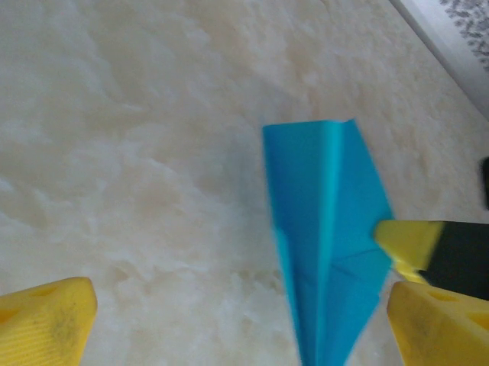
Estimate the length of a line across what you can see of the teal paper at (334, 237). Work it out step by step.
Physical size ≈ 14.1 cm
Endpoints: (318, 121), (351, 348)
Size in the image = √((351 - 318)² + (348 - 121)²) = 229 px
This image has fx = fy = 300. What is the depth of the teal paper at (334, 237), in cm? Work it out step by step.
Distance from the camera = focal length · physical size / size in the image = 300 · 14.1 / 229 = 18.5 cm
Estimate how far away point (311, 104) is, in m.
0.311
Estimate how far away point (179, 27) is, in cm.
22.9
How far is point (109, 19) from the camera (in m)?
0.197
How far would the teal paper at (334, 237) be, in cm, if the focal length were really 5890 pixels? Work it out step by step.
Distance from the camera = focal length · physical size / size in the image = 5890 · 14.1 / 229 = 362.7 cm
